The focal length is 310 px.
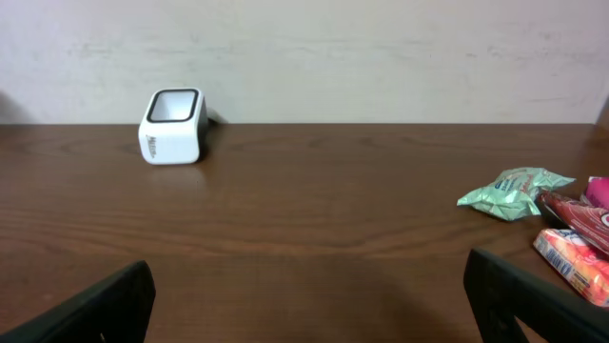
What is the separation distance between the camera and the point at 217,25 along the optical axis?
504 mm

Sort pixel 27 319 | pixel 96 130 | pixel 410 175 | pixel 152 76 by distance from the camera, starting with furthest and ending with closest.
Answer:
1. pixel 96 130
2. pixel 152 76
3. pixel 410 175
4. pixel 27 319

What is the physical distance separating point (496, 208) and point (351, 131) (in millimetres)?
294

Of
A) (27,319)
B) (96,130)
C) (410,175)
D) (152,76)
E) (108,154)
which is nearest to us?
(27,319)

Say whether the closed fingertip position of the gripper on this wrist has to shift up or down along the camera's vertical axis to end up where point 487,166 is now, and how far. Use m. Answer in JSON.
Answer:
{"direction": "up", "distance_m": 0.041}

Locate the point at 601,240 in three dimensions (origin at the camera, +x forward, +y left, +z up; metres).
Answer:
(0.285, -0.280, -0.066)

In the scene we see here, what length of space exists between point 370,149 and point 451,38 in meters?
0.23

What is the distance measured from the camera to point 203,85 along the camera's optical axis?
0.56 meters

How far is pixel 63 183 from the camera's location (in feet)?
1.45

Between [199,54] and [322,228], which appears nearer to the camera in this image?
[322,228]

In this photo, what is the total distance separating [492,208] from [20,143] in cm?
76.4

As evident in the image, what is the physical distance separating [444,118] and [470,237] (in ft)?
1.03

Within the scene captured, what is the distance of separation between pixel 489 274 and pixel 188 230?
33.3 cm

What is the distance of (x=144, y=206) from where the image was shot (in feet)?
1.30

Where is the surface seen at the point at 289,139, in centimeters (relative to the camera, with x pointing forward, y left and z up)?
(55.9, 2.2, 5.5)

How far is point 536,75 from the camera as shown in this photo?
0.54 metres

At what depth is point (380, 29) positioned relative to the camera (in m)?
0.50

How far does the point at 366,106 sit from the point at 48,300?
51.9 cm

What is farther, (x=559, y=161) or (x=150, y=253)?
(x=559, y=161)

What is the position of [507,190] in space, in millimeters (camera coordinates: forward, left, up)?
(352, -236, -23)

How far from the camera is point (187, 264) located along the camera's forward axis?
12.40 inches

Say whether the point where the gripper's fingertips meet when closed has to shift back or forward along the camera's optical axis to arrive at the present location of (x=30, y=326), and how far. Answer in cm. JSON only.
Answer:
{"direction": "back", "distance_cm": 3.2}

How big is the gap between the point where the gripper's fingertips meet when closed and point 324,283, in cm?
21.3

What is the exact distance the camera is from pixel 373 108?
577 millimetres

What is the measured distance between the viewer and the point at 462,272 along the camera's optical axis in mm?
301

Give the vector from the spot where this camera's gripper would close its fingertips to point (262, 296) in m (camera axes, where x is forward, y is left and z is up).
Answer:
(0.187, 0.036, -0.081)

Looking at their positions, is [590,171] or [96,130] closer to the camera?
[590,171]
